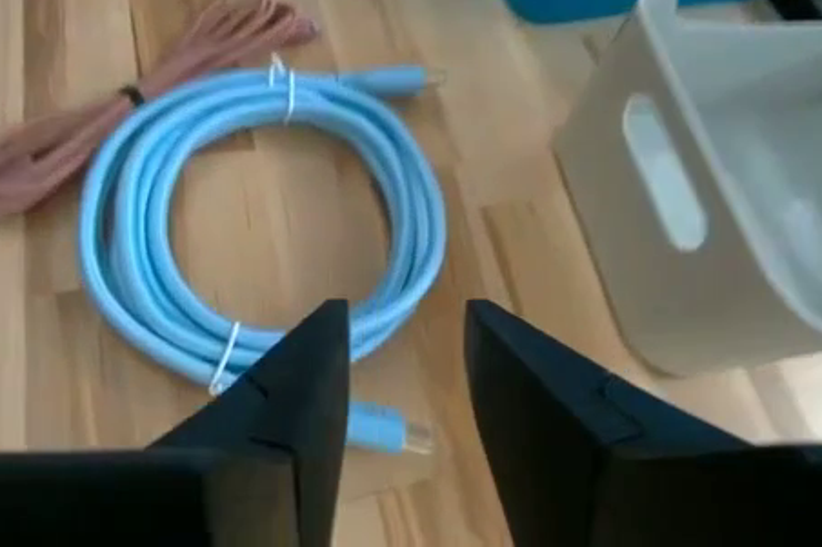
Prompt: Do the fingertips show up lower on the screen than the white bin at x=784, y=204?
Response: Yes.

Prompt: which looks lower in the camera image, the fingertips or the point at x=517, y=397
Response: The point at x=517, y=397.

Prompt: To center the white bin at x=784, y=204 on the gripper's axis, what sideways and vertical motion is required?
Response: Right by 189 mm, down by 33 mm.

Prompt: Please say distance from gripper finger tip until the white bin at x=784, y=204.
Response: 252 mm.

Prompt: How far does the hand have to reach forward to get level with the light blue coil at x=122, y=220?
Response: 91 mm.

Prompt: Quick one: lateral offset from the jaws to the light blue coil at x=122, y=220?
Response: Left by 91 mm.

